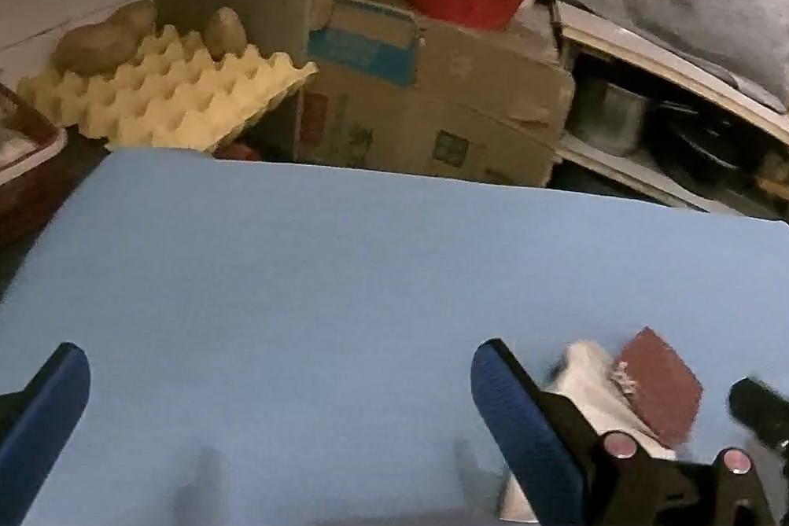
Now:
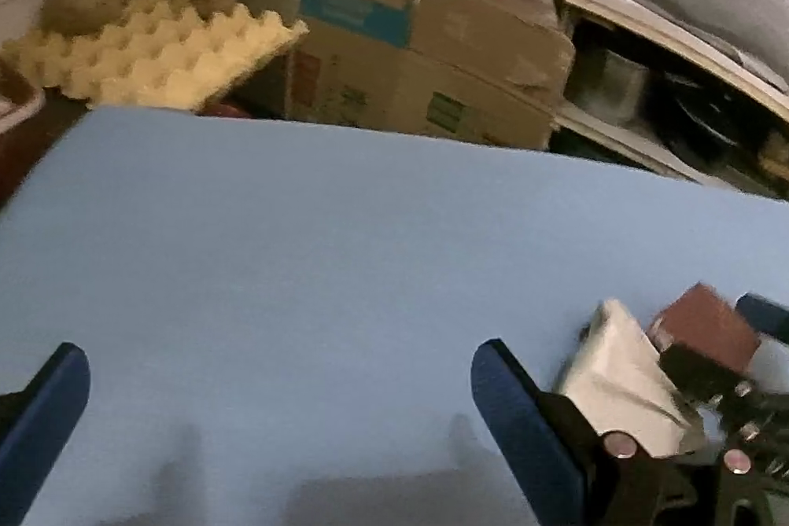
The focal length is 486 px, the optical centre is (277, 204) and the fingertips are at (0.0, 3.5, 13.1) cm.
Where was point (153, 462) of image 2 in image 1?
[170, 486]
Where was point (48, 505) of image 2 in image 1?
[68, 525]
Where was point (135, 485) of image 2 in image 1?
[153, 508]
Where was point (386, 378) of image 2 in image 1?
[393, 405]
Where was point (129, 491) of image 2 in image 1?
[147, 514]
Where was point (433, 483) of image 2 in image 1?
[438, 504]
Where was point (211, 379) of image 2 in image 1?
[227, 407]
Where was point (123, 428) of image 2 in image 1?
[142, 452]
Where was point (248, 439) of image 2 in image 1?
[261, 463]
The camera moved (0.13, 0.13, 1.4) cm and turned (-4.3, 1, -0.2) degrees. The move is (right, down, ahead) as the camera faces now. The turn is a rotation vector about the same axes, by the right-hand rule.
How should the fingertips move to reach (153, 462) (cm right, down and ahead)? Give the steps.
Same point in image 1: (170, 486)
Lens distortion: too large to triangulate
Depth by eye ~ 15.9 cm
Right of the camera ~ -4.7 cm
Down from the camera ~ 9.7 cm
Offset = (right, down, depth) - fingertips = (-4.7, 9.7, 15.9) - (0.0, 3.5, 13.1) = (-4.7, 6.2, 2.8) cm
Between the fingers? no
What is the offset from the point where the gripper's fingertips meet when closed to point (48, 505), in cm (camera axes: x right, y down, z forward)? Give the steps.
Same point in image 1: (68, 525)
Lens distortion: too large to triangulate
Depth by eye ~ 14.0 cm
Right of the camera ~ -8.5 cm
Down from the camera ~ 11.2 cm
Offset = (right, down, depth) - fingertips = (-8.5, 11.2, 14.0) - (0.0, 3.5, 13.1) = (-8.5, 7.7, 0.9) cm
Between the fingers? no
